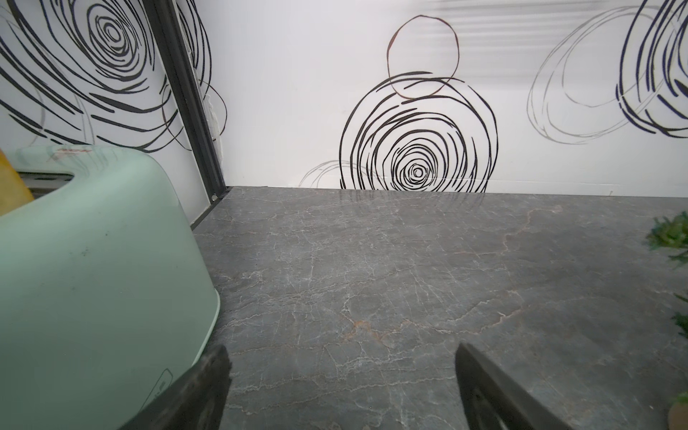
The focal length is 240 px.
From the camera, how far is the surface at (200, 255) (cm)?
21.8 cm
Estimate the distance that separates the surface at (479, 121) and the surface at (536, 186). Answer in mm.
185 mm
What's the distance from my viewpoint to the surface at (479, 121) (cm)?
45.3 cm
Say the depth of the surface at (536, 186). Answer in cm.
49.6 cm
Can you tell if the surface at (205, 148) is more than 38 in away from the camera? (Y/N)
N
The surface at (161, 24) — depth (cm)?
38.0 cm
